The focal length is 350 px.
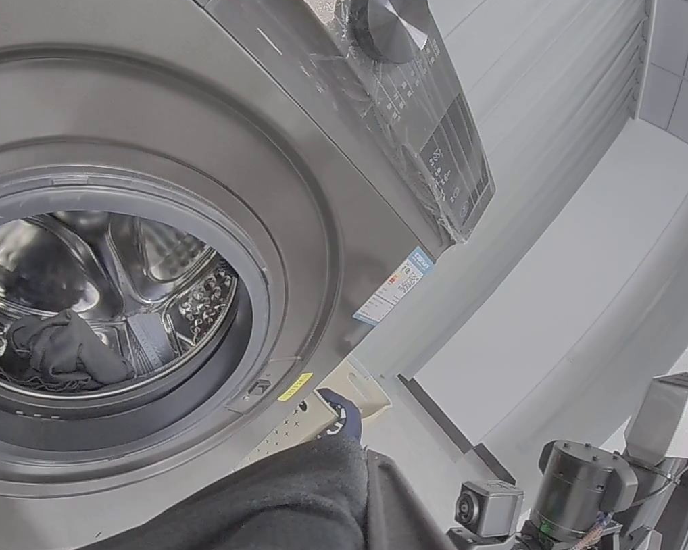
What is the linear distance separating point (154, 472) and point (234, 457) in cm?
12.3

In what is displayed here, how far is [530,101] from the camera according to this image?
1276 millimetres

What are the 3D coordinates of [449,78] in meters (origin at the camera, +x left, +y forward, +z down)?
(-0.088, 0.264, -0.165)

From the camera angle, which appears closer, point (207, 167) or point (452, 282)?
point (207, 167)

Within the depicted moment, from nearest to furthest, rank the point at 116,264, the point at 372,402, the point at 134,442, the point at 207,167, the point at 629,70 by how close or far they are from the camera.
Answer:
the point at 207,167 → the point at 134,442 → the point at 116,264 → the point at 372,402 → the point at 629,70

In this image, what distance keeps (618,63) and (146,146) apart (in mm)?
2529

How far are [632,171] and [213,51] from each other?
3.100 m

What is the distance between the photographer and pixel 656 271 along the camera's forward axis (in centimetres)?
199.6

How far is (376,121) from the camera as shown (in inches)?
9.47

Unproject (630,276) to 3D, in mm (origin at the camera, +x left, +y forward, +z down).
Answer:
(-2022, 2045, 13)

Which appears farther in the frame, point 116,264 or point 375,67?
point 116,264

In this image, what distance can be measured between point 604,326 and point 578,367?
13.77 inches

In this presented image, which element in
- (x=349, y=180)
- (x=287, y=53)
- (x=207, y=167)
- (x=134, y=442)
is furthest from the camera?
(x=134, y=442)

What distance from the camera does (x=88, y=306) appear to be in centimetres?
53.3

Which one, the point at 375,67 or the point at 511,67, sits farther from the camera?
the point at 511,67

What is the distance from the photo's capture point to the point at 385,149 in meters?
0.266

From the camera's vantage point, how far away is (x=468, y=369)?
244.6 centimetres

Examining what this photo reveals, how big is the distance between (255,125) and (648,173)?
3.114 metres

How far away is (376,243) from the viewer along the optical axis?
34.3 centimetres

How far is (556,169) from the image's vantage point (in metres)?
1.857

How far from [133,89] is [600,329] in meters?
2.801

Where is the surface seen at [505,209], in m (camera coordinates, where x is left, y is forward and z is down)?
(-0.863, 1.749, -0.351)

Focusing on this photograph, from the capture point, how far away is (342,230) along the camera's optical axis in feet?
1.002
